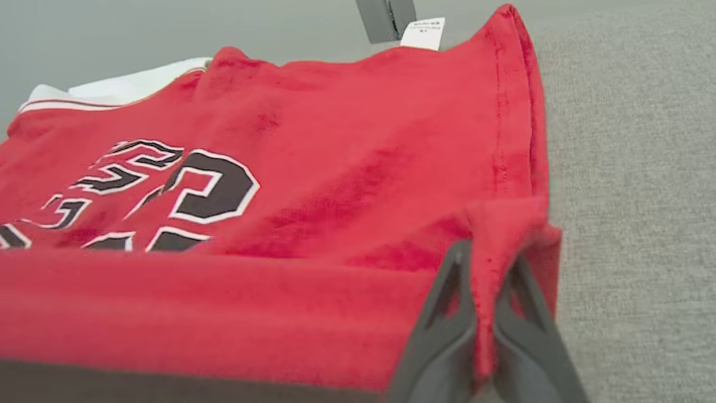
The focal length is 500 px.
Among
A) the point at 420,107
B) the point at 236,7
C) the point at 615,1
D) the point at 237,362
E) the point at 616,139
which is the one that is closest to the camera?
the point at 237,362

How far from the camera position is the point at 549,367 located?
6.8 centimetres

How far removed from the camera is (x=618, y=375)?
136 mm

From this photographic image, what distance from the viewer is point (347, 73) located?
328 mm

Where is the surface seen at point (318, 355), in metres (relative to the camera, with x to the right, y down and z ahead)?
(-0.009, 0.038, 0.125)

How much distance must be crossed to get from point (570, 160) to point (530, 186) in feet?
0.108

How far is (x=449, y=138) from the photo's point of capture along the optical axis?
0.242 metres

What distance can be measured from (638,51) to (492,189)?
151 millimetres

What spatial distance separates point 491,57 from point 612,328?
0.195m

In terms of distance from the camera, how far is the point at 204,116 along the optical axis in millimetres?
324

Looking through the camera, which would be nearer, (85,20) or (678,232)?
(678,232)

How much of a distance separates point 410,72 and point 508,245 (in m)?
0.237

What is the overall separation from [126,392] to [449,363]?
0.167m

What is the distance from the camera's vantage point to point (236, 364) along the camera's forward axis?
135 millimetres

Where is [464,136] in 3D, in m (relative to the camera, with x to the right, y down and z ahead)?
(0.052, -0.032, 0.240)

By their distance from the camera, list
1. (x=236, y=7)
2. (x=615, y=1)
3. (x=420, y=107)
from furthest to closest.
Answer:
(x=236, y=7)
(x=615, y=1)
(x=420, y=107)

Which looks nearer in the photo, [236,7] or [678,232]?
[678,232]

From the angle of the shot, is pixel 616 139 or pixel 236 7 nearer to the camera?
pixel 616 139

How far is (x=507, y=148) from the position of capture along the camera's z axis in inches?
8.66

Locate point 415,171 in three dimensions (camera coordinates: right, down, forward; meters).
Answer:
(0.026, -0.014, 0.228)

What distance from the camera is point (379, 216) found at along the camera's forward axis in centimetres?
21.1

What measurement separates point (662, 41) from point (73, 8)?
80.3 centimetres

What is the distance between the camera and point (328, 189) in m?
0.225
